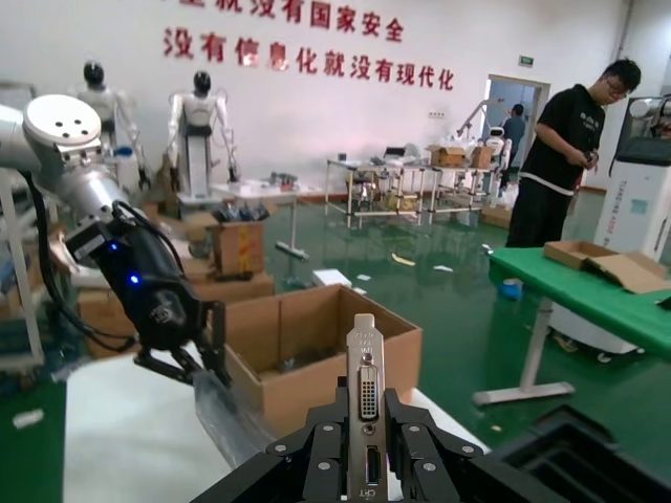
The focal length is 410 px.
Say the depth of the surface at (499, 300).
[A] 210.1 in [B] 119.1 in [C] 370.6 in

[B]

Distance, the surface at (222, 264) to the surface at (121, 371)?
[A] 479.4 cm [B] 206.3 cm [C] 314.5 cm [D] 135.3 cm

[D]

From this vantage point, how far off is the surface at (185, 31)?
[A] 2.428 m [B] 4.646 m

[B]

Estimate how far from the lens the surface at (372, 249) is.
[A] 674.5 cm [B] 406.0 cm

[B]

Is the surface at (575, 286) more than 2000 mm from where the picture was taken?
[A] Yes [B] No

[B]

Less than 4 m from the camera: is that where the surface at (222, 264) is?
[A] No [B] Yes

[B]

